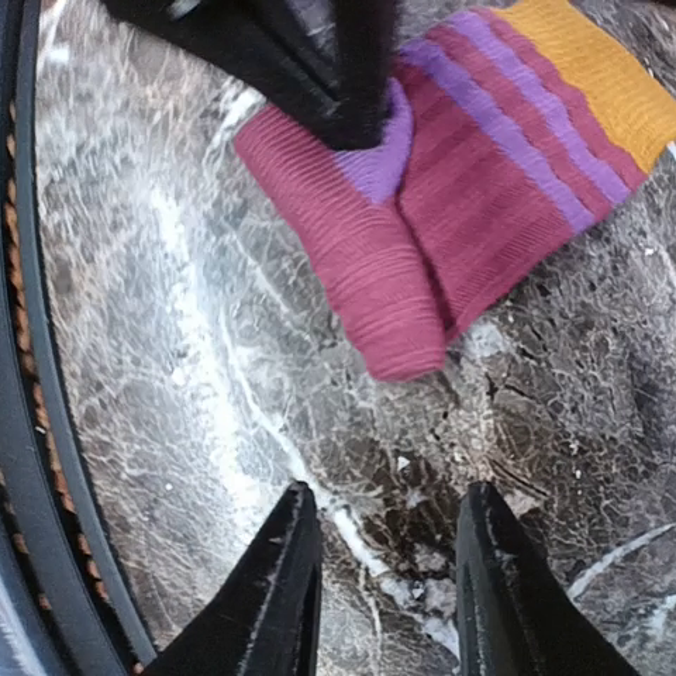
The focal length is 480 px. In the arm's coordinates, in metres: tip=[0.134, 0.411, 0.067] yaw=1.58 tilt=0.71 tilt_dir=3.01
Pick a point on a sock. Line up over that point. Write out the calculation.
Sock: at (530, 126)
Going straight down, the gripper lands at: (371, 463)
Offset right in the picture ≈ 0.045 m
Offset up in the picture ≈ 0.097 m
Picture right, in the arm's axes = (cos(yaw), sin(yaw)) = (cos(1.58), sin(1.58)) = (-0.009, 1.000)
Picture up, in the arm's axes = (-sin(yaw), cos(yaw)) = (-1.000, -0.009)
Move = offset right × picture right + offset up × picture up = 0.045 × (-0.009, 1.000) + 0.097 × (-1.000, -0.009) = (-0.097, 0.044) m
New position = tip + move = (0.134, 0.411) + (-0.097, 0.044) = (0.037, 0.455) m
Length of the move = √((-0.097)² + 0.044²) = 0.107 m
Lined up before moving (within 0.02 m)? 0.107 ≥ 0.02, so no
